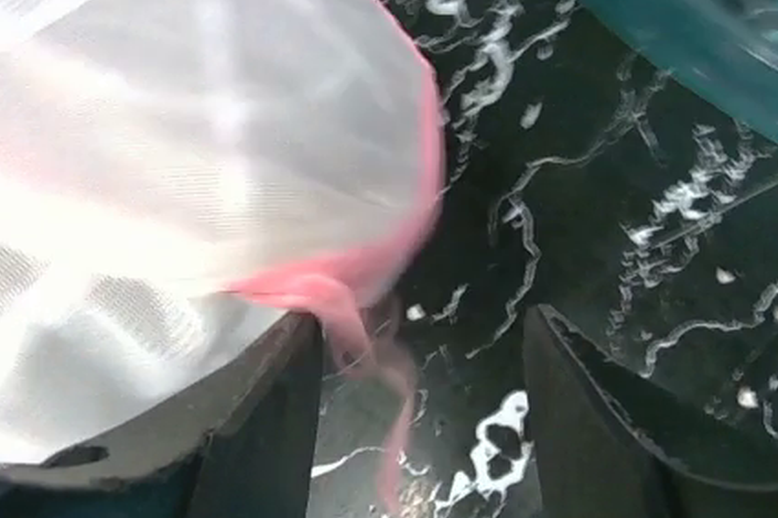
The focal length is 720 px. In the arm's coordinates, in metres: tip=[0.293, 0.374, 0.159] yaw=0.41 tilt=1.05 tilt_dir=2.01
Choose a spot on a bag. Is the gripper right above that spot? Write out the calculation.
Bag: at (112, 129)
Spot straight below the gripper: (443, 337)
Offset right in the picture ≈ -0.058 m
Offset up in the picture ≈ 0.036 m
Picture right, in the arm's axes = (cos(yaw), sin(yaw)) = (cos(0.41), sin(0.41)) = (0.917, 0.399)
Picture up, in the arm's axes = (-sin(yaw), cos(yaw)) = (-0.399, 0.917)
Move = offset right × picture right + offset up × picture up = -0.058 × (0.917, 0.399) + 0.036 × (-0.399, 0.917) = (-0.068, 0.010) m
New position = tip + move = (0.293, 0.374) + (-0.068, 0.010) = (0.225, 0.384) m
Length of the move = √((-0.068)² + 0.010²) = 0.069 m
Lined up (within 0.02 m)? 0.069 ≥ 0.02, so no
